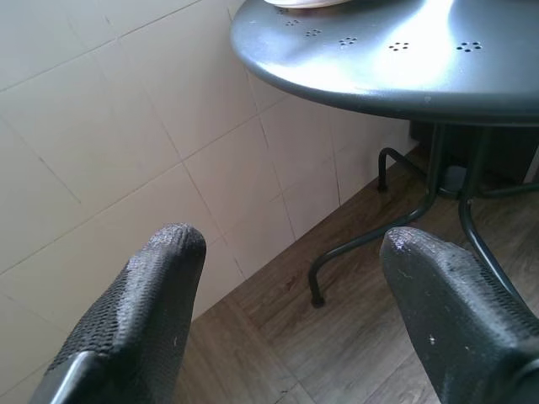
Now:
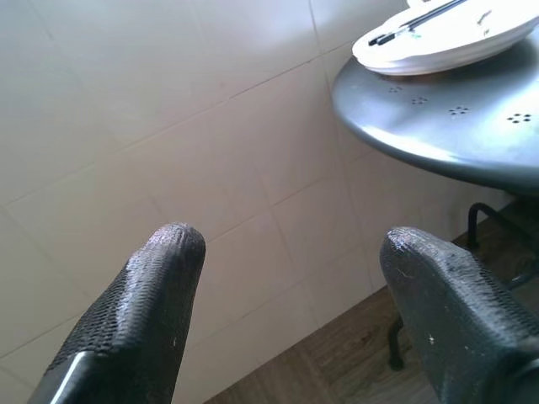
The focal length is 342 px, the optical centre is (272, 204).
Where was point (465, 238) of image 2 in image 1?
[376, 183]
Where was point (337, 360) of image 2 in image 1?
[264, 306]
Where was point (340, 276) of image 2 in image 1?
[262, 227]
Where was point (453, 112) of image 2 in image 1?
[342, 42]
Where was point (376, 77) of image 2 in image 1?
[275, 11]
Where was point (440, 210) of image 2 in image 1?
[353, 157]
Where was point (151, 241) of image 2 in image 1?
on the gripper
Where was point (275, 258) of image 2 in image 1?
[194, 214]
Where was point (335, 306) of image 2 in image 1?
[260, 257]
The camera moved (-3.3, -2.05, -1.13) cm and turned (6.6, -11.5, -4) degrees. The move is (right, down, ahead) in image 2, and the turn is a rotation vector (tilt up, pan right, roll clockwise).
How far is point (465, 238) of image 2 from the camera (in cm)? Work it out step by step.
Match in image 1: (376, 183)
Lens distortion: small
Corrected for the turn = (376, 183) rotated by (-6.6, 11.5, 4) degrees = (457, 233)
Parallax in x = 457 - 465 = -8 px, too small to triangulate
Depth by eye ≈ 109.1 cm
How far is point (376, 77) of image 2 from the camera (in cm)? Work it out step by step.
Match in image 1: (275, 11)
Lens distortion: small
Corrected for the turn = (275, 11) rotated by (-6.6, 11.5, 4) degrees = (354, 59)
Parallax in x = 354 - 376 = -22 px
Pixels from centre = 354 - 272 = 82 px
Depth = (focal length · move right - pixels from centre · move ahead) / parallax = (342 · (-3.3) - 82 · (-1.13)) / (-22) = (-1128.6 - (-92.66)) / (-22) = -1035.94 / (-22) = 47.1 cm
